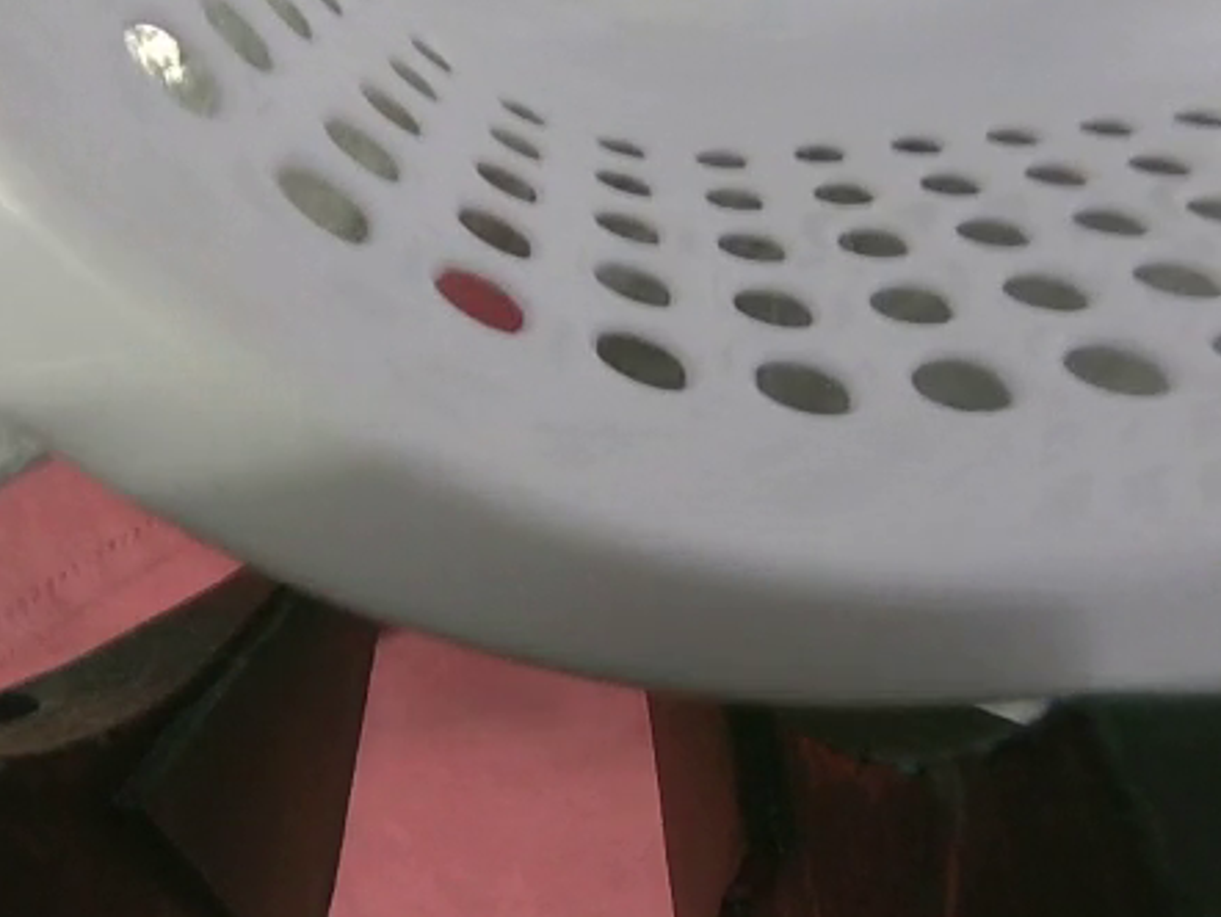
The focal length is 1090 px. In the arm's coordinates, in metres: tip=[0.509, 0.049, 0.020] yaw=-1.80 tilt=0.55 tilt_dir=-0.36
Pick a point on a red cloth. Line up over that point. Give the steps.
Red cloth: at (501, 910)
Going straight down, the gripper lands at: (504, 503)
Gap right in the picture ≈ -0.002 m
Gap up in the picture ≈ -0.076 m
Picture right, in the arm's axes = (cos(yaw), sin(yaw)) = (cos(-1.80), sin(-1.80)) = (-0.227, -0.974)
Picture up, in the arm's axes = (-sin(yaw), cos(yaw)) = (0.974, -0.227)
Move = gap right × picture right + gap up × picture up = -0.002 × (-0.227, -0.974) + (-0.076) × (0.974, -0.227) = (-0.074, 0.019) m
Target = tip + move = (0.509, 0.049) + (-0.074, 0.019) = (0.435, 0.068) m
Length of the move = √((-0.074)² + 0.019²) = 0.076 m
Lined up already (within 0.02 m)? 0.076 ≥ 0.02, so no
